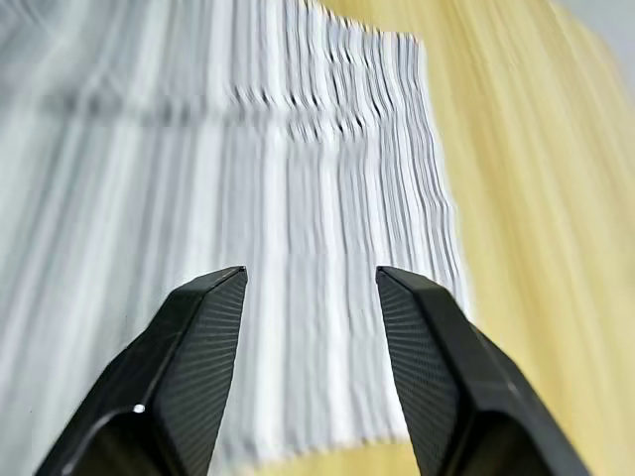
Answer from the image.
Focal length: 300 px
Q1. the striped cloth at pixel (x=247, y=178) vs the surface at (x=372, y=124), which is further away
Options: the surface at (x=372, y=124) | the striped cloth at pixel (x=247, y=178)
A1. the surface at (x=372, y=124)

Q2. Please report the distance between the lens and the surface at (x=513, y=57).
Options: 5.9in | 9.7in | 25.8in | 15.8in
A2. 15.8in

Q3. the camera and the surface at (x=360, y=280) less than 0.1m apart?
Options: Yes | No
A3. No

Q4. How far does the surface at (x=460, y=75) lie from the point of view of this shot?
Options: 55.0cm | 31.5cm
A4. 31.5cm

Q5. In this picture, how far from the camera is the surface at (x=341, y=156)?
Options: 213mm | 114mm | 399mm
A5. 213mm

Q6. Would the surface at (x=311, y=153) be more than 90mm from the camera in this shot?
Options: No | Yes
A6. Yes

